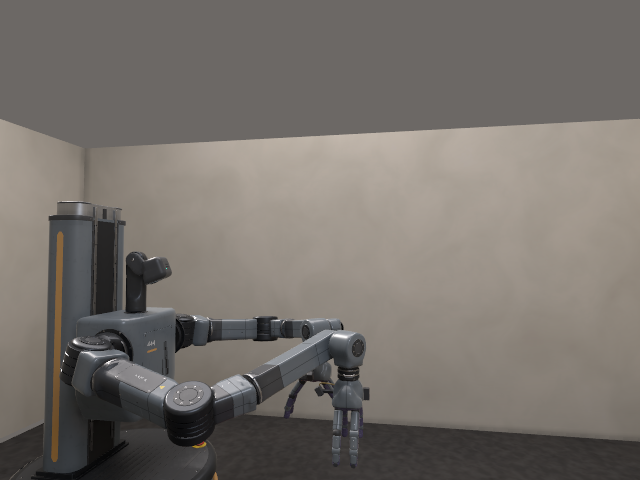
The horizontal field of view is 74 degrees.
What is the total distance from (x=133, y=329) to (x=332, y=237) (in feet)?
4.453

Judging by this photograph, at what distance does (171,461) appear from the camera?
4.375 feet

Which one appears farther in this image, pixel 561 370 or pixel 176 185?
pixel 176 185

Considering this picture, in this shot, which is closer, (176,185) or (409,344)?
(409,344)

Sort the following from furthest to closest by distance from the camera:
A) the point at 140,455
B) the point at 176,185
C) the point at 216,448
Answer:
the point at 176,185 → the point at 216,448 → the point at 140,455

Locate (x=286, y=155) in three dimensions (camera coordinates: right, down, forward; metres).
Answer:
(-0.195, -0.491, 2.462)

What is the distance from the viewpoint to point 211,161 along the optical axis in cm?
254.5

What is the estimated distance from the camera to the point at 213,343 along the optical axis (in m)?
2.495

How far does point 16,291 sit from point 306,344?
1.882 meters

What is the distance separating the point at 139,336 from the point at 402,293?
1.457 metres

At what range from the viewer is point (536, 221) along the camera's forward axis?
220.3cm

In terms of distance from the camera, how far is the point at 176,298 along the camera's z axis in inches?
100.38

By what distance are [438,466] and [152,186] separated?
85.35 inches

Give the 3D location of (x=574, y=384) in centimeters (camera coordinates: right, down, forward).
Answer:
(128.5, 72.9, 213.9)

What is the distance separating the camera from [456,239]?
2.271 m

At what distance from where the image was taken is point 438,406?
7.390 feet

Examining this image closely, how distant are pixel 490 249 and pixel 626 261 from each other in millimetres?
646

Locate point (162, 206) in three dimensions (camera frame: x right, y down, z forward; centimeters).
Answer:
(-96.3, -20.5, 259.1)

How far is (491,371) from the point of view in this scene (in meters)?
2.212

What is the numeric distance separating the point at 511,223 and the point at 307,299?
46.10 inches

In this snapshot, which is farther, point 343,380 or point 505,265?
point 505,265

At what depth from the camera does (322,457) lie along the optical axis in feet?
6.277

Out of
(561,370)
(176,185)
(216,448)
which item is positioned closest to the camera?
(216,448)
